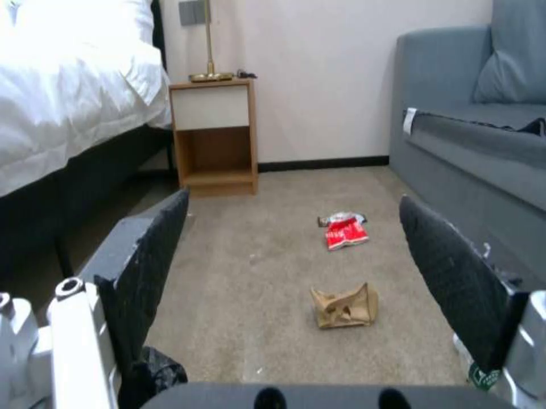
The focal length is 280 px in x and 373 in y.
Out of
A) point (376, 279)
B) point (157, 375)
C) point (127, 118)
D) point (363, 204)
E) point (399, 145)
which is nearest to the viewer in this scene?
point (157, 375)

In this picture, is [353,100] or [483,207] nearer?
[483,207]

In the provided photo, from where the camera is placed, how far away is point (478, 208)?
913 millimetres

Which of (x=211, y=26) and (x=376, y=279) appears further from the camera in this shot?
(x=211, y=26)

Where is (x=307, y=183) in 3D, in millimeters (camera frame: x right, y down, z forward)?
(199, -88, 1587)

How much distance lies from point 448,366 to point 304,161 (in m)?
1.275

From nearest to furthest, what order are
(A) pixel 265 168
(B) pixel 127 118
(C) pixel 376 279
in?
1. (C) pixel 376 279
2. (B) pixel 127 118
3. (A) pixel 265 168

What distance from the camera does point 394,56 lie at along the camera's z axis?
5.298 feet

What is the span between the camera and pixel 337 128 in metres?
1.729

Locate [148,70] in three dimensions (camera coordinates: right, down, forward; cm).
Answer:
(-48.2, -38.9, 107.0)

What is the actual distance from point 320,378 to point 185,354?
32.4 centimetres

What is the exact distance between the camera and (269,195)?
1.471m

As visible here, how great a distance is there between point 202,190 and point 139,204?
326 mm

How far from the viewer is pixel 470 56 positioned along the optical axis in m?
1.446

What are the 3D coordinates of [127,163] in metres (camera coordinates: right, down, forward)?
(-0.587, -0.123, 1.115)

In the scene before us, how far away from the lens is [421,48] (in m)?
1.477

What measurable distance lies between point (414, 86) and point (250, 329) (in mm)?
1362

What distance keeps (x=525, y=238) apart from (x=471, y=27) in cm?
109.8

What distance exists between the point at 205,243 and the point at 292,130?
2.889 ft

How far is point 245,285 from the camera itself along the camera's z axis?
0.875 metres

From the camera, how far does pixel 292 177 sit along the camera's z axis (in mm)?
1687

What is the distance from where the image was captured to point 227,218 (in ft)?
4.142

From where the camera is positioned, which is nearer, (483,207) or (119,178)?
(483,207)
